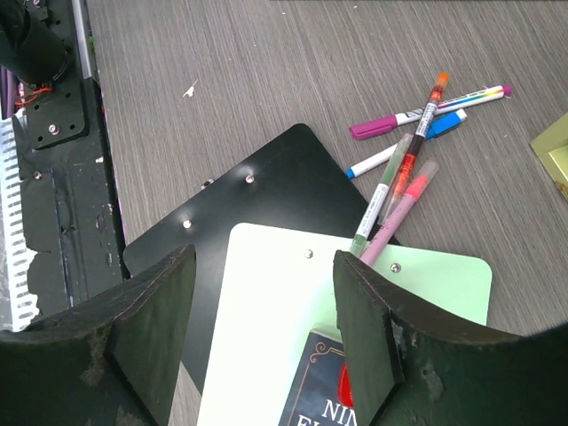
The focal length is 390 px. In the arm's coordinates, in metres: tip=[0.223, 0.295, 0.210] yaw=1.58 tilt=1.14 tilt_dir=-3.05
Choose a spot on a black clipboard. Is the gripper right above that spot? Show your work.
Black clipboard: at (282, 177)
Going straight down, the gripper lands at: (303, 288)
Gap right in the image ≈ -0.018 m
Gap up in the image ≈ 0.100 m
Image right, in the arm's axes = (cos(yaw), sin(yaw)) = (cos(1.58), sin(1.58)) = (-0.009, 1.000)
Image up, in the arm's axes = (-sin(yaw), cos(yaw)) = (-1.000, -0.009)
Move = gap right * image right + gap up * image up = -0.018 * (-0.009, 1.000) + 0.100 * (-1.000, -0.009) = (-0.100, -0.019) m
Goal = tip + move = (0.223, 0.295) + (-0.100, -0.019) = (0.123, 0.276) m
Length of the move = sqrt((-0.100)^2 + (-0.019)^2) = 0.102 m
Lined up (within 0.02 m)? 0.102 >= 0.02, so no
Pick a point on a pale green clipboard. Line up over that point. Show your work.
Pale green clipboard: at (441, 280)
Going straight down, the gripper lands at: (303, 288)
Gap right in the image ≈ 0.112 m
Gap up in the image ≈ 0.005 m
Image right, in the arm's axes = (cos(yaw), sin(yaw)) = (cos(1.58), sin(1.58)) = (-0.009, 1.000)
Image up, in the arm's axes = (-sin(yaw), cos(yaw)) = (-1.000, -0.009)
Move = gap right * image right + gap up * image up = 0.112 * (-0.009, 1.000) + 0.005 * (-1.000, -0.009) = (-0.006, 0.112) m
Goal = tip + move = (0.223, 0.295) + (-0.006, 0.112) = (0.217, 0.407) m
Length of the move = sqrt((-0.006)^2 + 0.112^2) = 0.112 m
Lined up before moving (within 0.02 m)? 0.112 >= 0.02, so no
